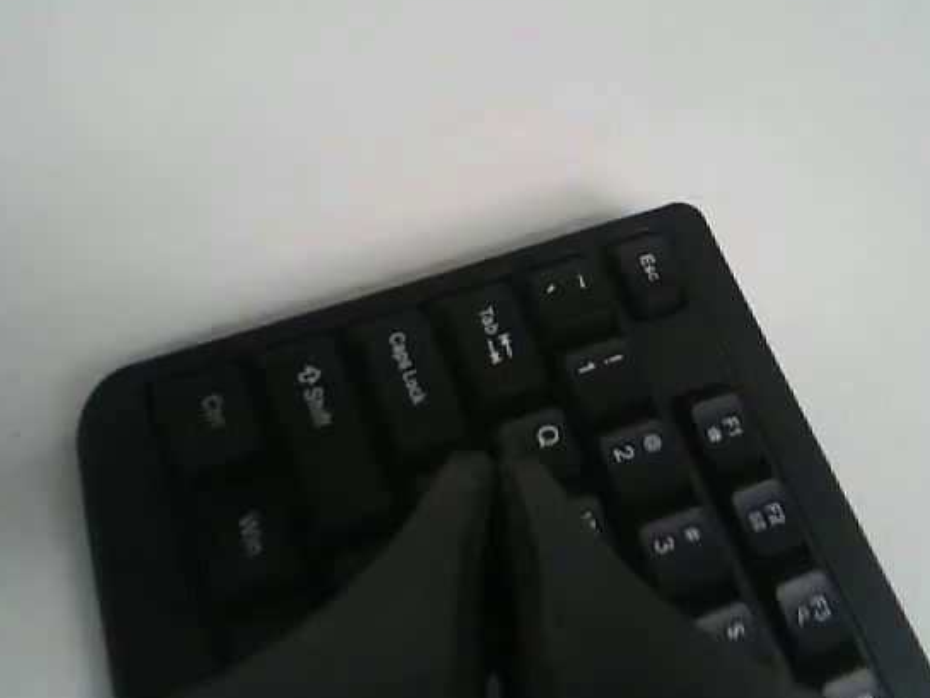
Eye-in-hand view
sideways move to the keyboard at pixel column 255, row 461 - left by 44 mm
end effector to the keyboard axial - 40 mm
